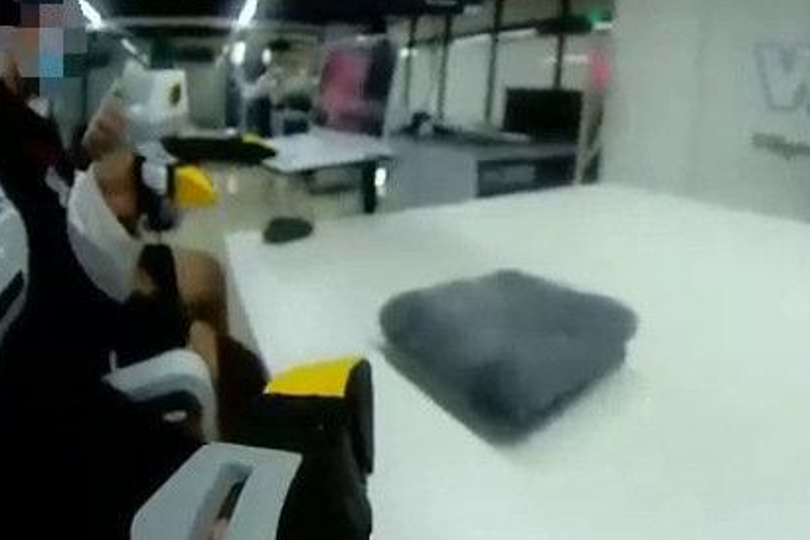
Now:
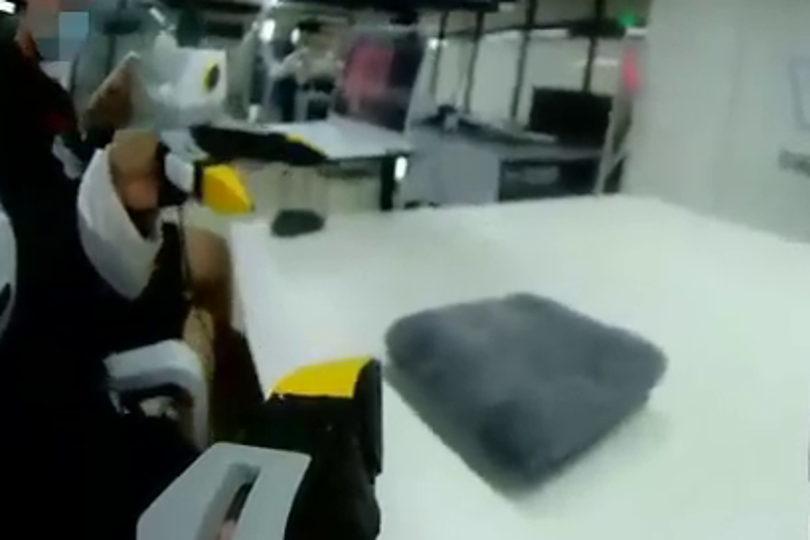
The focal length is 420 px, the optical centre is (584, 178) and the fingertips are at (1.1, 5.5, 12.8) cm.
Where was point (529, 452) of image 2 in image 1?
[514, 404]
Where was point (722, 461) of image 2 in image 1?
[700, 407]
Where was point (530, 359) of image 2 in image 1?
[512, 323]
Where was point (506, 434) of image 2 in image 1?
[492, 390]
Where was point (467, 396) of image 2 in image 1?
[455, 358]
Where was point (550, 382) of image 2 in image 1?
[531, 343]
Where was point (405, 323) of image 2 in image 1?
[396, 302]
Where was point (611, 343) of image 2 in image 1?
[585, 306]
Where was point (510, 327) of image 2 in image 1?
[493, 298]
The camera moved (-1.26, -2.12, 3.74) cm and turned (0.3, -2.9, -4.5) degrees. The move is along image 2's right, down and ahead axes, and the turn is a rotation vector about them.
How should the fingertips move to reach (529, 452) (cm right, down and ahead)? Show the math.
Same point in image 1: (514, 404)
Lens distortion: too large to triangulate
Depth by eye ≈ 22.8 cm
Right of the camera ≈ -3.6 cm
Down from the camera ≈ 17.7 cm
From the fingertips = (right, down, depth) − fingertips = (-3.6, 17.7, 22.8) − (1.1, 5.5, 12.8) = (-4.7, 12.2, 10.0) cm
If I closed now, would that point be between the fingertips? no
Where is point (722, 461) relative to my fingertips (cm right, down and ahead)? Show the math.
Same point in image 1: (700, 407)
Lens distortion: too large to triangulate
Depth by eye ≈ 27.2 cm
Right of the camera ≈ 11.2 cm
Down from the camera ≈ 23.1 cm
From the fingertips = (right, down, depth) − fingertips = (11.2, 23.1, 27.2) − (1.1, 5.5, 12.8) = (10.1, 17.6, 14.4) cm
If I closed now, would that point be between the fingertips? no
